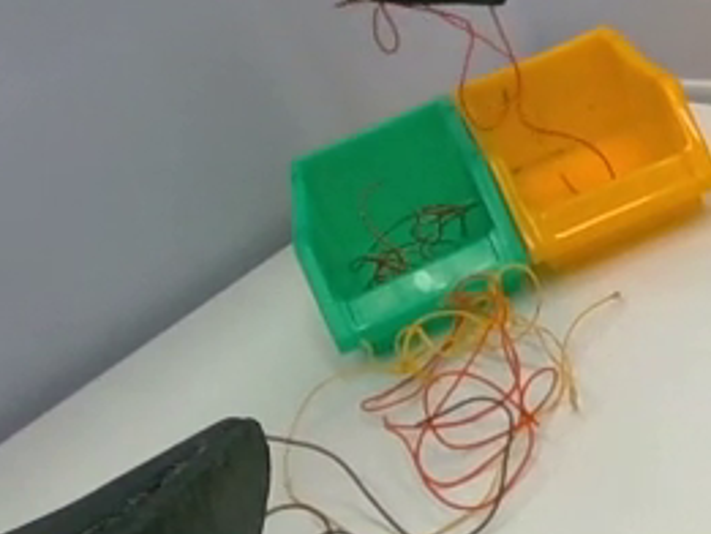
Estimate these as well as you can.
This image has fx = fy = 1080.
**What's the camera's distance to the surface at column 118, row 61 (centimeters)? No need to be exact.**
Its depth is about 79 cm.

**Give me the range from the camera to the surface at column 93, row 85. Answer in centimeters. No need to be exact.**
I'd say 79 cm.

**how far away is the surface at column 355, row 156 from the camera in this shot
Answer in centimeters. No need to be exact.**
Roughly 75 cm from the viewpoint.

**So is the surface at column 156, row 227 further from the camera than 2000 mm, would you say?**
no

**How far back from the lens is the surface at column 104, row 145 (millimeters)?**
It's 800 mm away.

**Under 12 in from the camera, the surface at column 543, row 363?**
no

